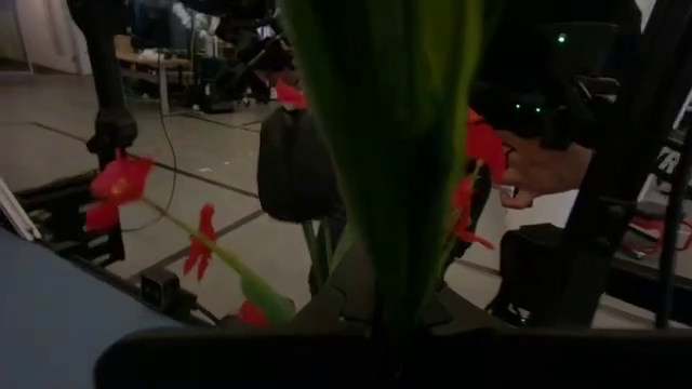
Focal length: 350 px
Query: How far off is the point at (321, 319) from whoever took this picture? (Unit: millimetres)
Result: 61 mm
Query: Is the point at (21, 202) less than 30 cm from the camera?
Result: no
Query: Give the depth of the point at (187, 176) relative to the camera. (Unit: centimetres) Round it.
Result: 315 cm
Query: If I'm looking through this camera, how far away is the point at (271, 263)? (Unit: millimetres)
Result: 2098 mm
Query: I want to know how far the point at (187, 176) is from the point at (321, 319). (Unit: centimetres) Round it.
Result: 342 cm
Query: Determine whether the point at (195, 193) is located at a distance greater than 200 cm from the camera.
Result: yes
